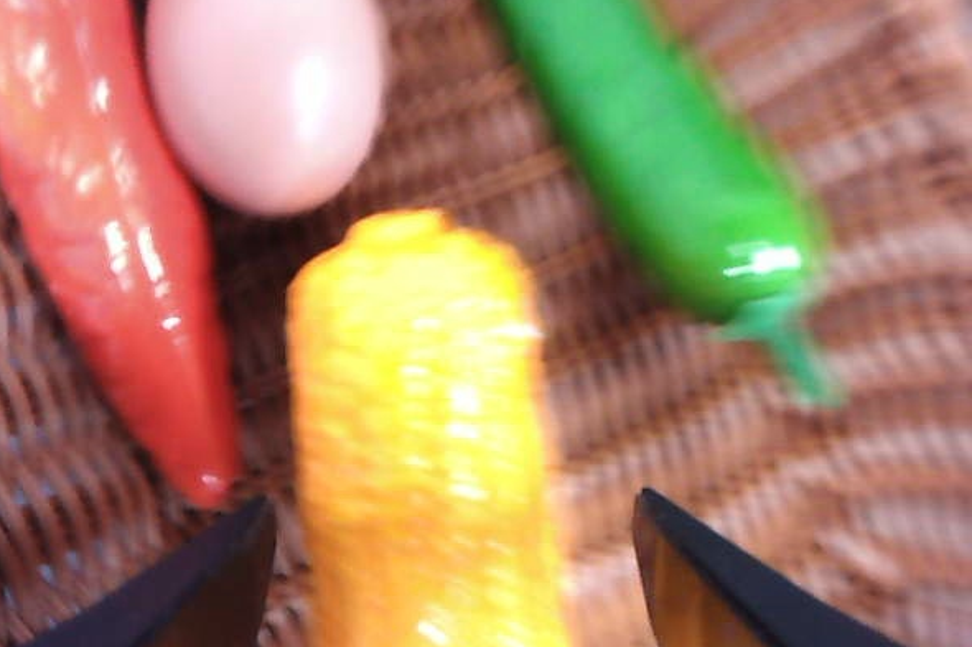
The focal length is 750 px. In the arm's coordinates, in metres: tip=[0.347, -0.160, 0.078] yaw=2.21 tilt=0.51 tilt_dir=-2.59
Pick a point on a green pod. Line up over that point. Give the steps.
Green pod: pixel (659, 153)
Where the gripper would land: (463, 513)
Error right in the image ≈ 0.038 m
Error up in the image ≈ 0.065 m
Image right, in the arm's axes = (cos(yaw), sin(yaw)) = (cos(2.21), sin(2.21)) = (-0.597, 0.803)
Image up, in the arm's axes = (-sin(yaw), cos(yaw)) = (-0.803, -0.597)
Move = error right × image right + error up × image up = 0.038 × (-0.597, 0.803) + 0.065 × (-0.803, -0.597) = (-0.075, -0.008) m
Target = tip + move = (0.347, -0.160) + (-0.075, -0.008) = (0.272, -0.168) m
Distance to move = √((-0.075)² + (-0.008)²) = 0.075 m
Lined up already (within 0.02 m)? 0.075 ≥ 0.02, so no
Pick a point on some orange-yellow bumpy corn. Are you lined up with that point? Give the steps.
Orange-yellow bumpy corn: pixel (430, 483)
Where the gripper would land: (463, 513)
Error right in the image ≈ -0.005 m
Error up in the image ≈ 0.005 m
Image right, in the arm's axes = (cos(yaw), sin(yaw)) = (cos(2.21), sin(2.21)) = (-0.597, 0.803)
Image up, in the arm's axes = (-sin(yaw), cos(yaw)) = (-0.803, -0.597)
Move = error right × image right + error up × image up = -0.005 × (-0.597, 0.803) + 0.005 × (-0.803, -0.597) = (-0.001, -0.007) m
Target = tip + move = (0.347, -0.160) + (-0.001, -0.007) = (0.346, -0.167) m
Distance to move = √((-0.001)² + (-0.007)²) = 0.007 m
Lined up (within 0.02 m)? 0.007 < 0.02, so yes
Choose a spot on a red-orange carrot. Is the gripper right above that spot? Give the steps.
Red-orange carrot: pixel (101, 185)
Where the gripper would land: (463, 513)
Error right in the image ≈ -0.063 m
Error up in the image ≈ 0.057 m
Image right, in the arm's axes = (cos(yaw), sin(yaw)) = (cos(2.21), sin(2.21)) = (-0.597, 0.803)
Image up, in the arm's axes = (-sin(yaw), cos(yaw)) = (-0.803, -0.597)
Move = error right × image right + error up × image up = -0.063 × (-0.597, 0.803) + 0.057 × (-0.803, -0.597) = (-0.008, -0.085) m
Target = tip + move = (0.347, -0.160) + (-0.008, -0.085) = (0.339, -0.245) m
Distance to move = √((-0.008)² + (-0.085)²) = 0.085 m
Lined up (within 0.02 m)? 0.085 ≥ 0.02, so no
